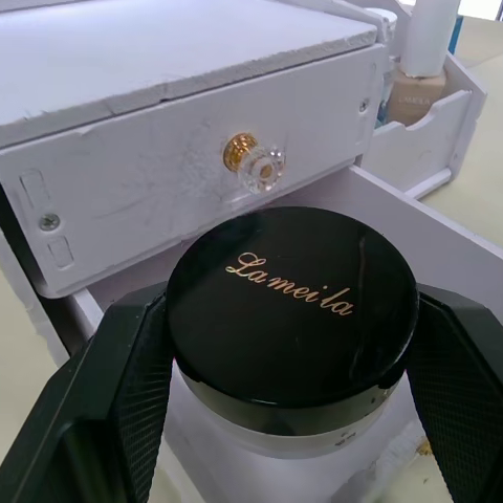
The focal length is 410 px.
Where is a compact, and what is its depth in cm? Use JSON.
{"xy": [291, 305], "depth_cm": 8.1}
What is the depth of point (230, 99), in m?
0.135
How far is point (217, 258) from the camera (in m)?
0.091
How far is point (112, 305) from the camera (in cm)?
8.0
